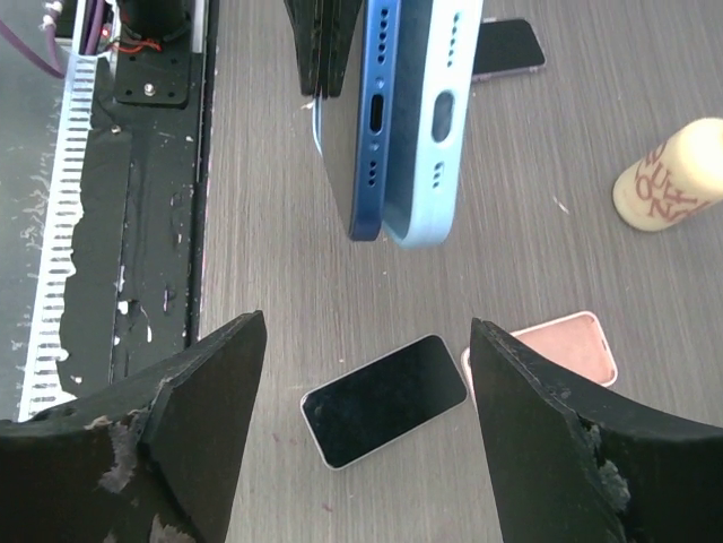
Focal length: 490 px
Can you tell me whether pixel 445,43 or pixel 305,402 is closer to the camera?

pixel 445,43

What distance is there between pixel 445,43 and pixel 203,187?

16.5 inches

Distance of pixel 630,289 from the lens?

20.2 inches

What's the distance between pixel 305,402 and pixel 411,277?

6.2 inches

Give me the range from the camera to pixel 411,277.

19.1 inches

